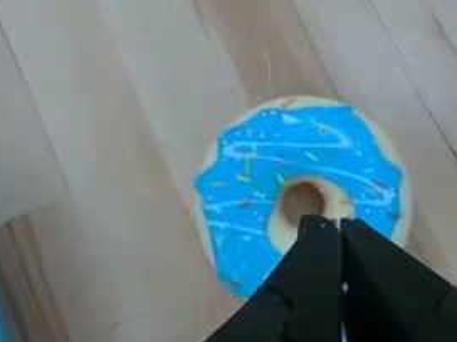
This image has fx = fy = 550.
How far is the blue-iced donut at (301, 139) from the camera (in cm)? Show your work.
True span: about 7.5 cm
Edge pixels: (201, 218), (396, 152)
Apparent span = sqrt((396 - 201)^2 + (218 - 152)^2) = 206 px
Distance = focal length * true span / apparent span = 550 * 7.5 / 206 = 20.0 cm
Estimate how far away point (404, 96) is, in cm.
23.0
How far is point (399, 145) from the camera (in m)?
0.227
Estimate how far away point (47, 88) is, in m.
0.243
